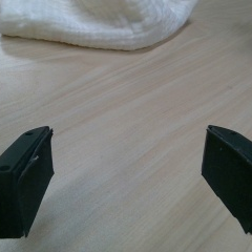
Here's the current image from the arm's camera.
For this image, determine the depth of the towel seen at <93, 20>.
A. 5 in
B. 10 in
B.
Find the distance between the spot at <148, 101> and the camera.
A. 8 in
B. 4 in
A.
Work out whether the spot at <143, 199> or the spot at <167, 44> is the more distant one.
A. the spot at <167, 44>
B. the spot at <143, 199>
A.
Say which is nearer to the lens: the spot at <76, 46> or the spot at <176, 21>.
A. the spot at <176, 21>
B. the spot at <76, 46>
B.
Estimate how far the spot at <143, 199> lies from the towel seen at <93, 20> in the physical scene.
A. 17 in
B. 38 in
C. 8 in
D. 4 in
C.
